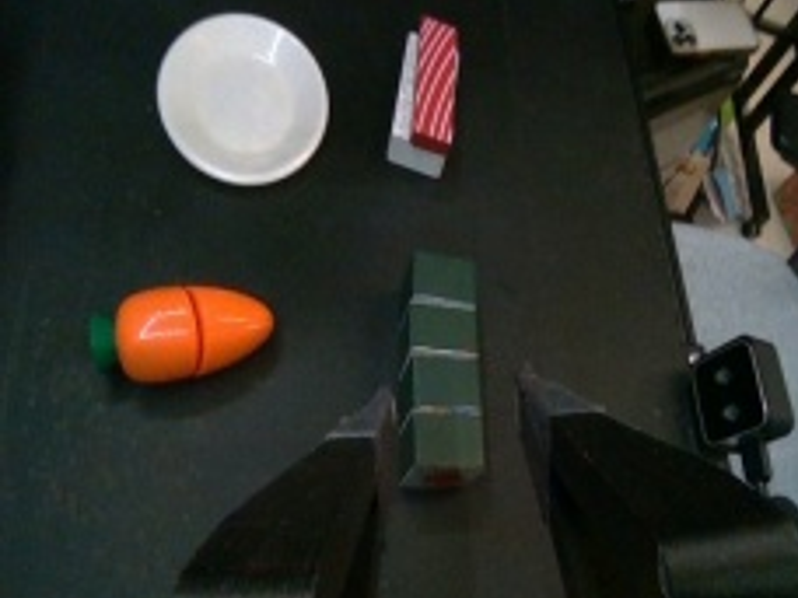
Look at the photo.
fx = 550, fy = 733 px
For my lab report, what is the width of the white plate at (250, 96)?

Around 10.3 cm across.

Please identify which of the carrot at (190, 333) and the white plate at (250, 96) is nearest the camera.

The carrot is closest.

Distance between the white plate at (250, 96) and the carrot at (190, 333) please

roughly 14.8 cm

